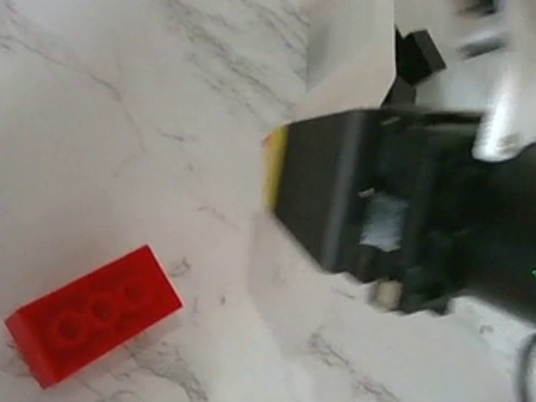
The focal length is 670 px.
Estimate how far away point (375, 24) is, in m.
0.354
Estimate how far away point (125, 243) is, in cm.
30.9
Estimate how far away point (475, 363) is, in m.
0.421
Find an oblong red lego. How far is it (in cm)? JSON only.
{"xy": [91, 315], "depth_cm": 26.8}
